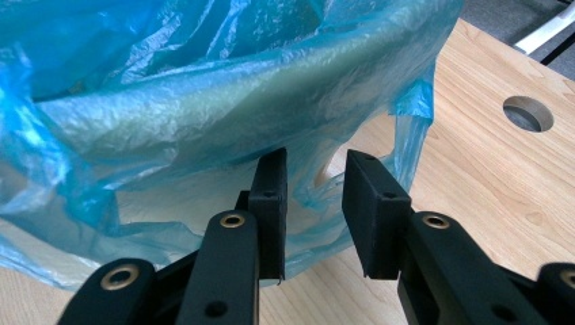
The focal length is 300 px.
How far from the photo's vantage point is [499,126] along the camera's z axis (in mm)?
302

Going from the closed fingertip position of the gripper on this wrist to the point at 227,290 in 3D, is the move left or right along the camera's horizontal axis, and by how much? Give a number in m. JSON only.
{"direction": "left", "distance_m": 0.020}

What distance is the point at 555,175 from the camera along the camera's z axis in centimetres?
27.4

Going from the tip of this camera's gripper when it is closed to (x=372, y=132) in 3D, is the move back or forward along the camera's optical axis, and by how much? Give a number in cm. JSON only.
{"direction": "forward", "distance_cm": 18.4}

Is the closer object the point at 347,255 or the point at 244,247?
the point at 244,247

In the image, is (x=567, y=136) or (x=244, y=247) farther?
(x=567, y=136)

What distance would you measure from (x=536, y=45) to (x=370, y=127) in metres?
1.418

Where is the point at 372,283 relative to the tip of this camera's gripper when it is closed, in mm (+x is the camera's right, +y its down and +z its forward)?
(57, 84, 112)

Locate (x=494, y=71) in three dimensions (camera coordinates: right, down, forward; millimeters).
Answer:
(244, -108, 343)

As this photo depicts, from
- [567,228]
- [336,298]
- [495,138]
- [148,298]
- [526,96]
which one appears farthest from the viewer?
[526,96]

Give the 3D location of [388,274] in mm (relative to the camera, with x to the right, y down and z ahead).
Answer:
(29, 31, 82)

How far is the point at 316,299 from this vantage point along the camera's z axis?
218 millimetres

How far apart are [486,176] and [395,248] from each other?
0.249m

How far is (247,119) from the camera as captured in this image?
8.3 centimetres

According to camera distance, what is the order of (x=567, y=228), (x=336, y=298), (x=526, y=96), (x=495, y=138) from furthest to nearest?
(x=526, y=96) > (x=495, y=138) > (x=567, y=228) > (x=336, y=298)

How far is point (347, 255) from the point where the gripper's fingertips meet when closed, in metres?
0.145

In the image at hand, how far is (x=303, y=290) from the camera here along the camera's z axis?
0.221 meters

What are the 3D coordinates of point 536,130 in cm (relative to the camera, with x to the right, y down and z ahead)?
(25.8, -3.4, 30.2)

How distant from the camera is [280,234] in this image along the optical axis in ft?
0.258

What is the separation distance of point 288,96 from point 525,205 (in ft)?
0.922

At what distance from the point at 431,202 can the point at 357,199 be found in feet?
0.650

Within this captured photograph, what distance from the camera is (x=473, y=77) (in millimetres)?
337

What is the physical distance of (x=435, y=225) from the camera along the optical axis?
0.232ft

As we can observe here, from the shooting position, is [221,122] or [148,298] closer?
[148,298]

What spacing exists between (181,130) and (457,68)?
1.208 feet

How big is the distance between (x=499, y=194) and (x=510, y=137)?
0.072 metres

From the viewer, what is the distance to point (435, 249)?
0.203 ft
